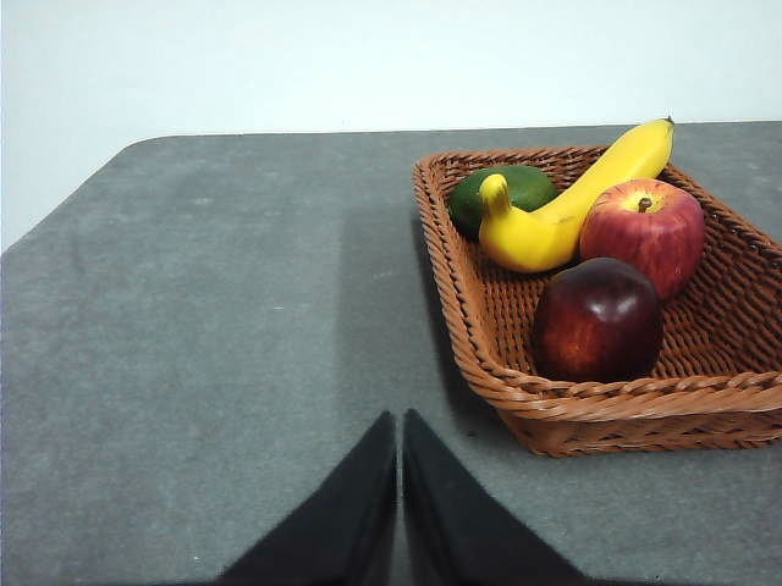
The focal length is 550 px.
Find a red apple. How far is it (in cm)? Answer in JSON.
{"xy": [644, 231], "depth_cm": 31.2}
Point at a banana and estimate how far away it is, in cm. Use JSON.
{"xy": [574, 208], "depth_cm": 36.5}
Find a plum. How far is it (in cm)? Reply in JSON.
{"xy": [598, 320], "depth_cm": 26.4}
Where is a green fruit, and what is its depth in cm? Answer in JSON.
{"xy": [528, 187], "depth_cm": 39.4}
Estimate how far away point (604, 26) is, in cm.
65.1
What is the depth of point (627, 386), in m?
0.21
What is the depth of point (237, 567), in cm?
7.0
